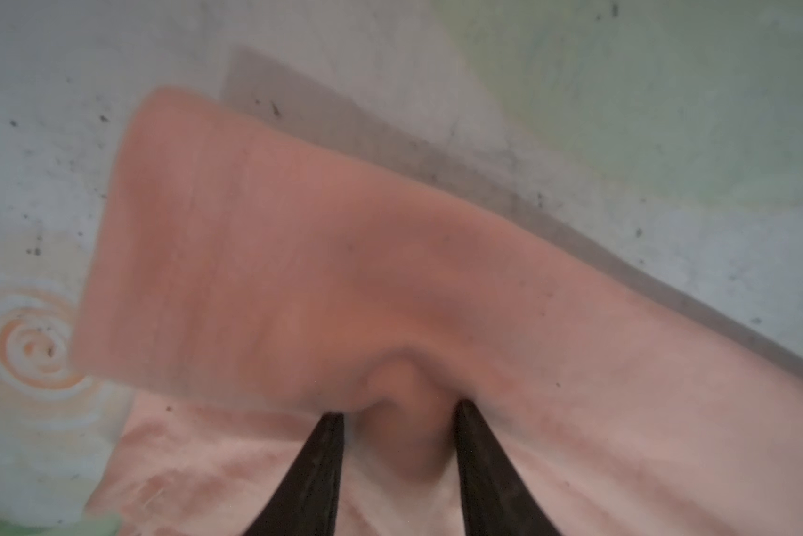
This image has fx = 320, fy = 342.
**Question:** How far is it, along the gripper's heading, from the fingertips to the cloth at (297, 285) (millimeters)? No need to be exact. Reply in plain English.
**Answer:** Roughly 11 mm.

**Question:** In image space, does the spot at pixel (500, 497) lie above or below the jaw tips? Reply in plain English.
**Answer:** In the photo, the spot at pixel (500, 497) is below the jaw tips.

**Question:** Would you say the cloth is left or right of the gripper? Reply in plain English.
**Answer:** Hmm, left.

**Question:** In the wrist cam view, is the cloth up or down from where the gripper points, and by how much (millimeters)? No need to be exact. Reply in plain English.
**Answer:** It's 39 mm up.

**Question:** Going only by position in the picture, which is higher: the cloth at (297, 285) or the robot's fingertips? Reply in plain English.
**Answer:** The cloth at (297, 285) is higher in the picture.

